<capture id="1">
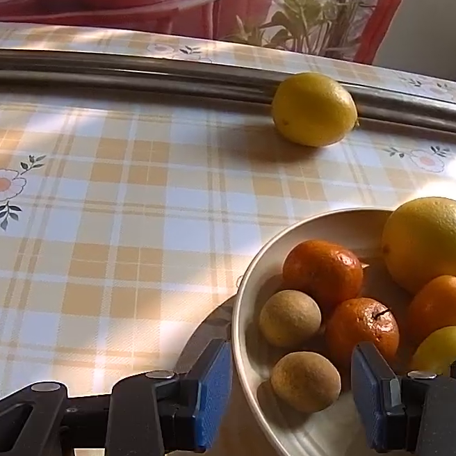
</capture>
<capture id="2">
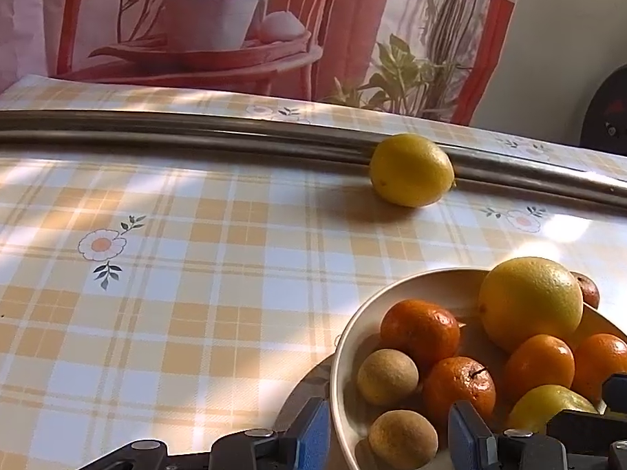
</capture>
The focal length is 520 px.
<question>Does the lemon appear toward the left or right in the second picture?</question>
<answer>right</answer>
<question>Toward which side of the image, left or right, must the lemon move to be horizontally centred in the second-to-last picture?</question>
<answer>left</answer>
